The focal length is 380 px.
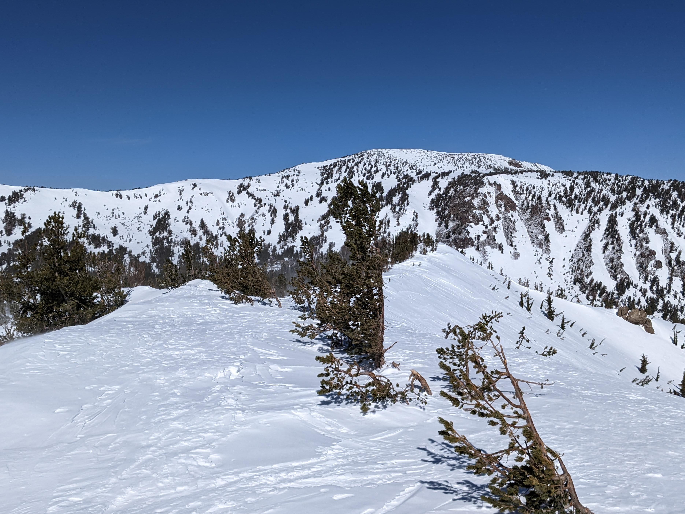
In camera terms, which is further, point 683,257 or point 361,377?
point 683,257

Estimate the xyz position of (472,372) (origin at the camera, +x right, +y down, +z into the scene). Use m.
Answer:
(2.87, 2.56, 8.50)

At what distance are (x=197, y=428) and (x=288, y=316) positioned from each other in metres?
8.08

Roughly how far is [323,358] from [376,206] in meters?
3.74

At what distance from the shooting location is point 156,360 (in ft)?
26.0

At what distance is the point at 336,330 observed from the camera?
9.80m

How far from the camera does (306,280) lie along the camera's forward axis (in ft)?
119

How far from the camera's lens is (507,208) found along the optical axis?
75.5 m

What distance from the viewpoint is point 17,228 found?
73908 mm

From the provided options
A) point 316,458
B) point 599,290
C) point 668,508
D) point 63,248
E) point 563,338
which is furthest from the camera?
point 599,290

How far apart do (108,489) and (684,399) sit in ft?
35.8

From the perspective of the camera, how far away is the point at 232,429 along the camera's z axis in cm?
521

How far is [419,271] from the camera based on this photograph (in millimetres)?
21255

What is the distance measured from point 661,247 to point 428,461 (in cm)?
8241

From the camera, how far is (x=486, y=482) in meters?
4.10

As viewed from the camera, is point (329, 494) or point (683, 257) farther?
point (683, 257)

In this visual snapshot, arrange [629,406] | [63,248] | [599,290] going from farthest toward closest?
[599,290] → [63,248] → [629,406]

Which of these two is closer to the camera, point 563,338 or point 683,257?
point 563,338

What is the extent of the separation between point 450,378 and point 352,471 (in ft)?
5.11

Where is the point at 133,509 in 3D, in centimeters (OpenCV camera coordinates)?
(-198, 239, 363)

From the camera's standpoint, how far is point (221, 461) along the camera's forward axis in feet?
14.7

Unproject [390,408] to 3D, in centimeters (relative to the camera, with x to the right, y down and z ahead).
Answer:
(79, 252, 639)

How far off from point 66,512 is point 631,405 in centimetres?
863
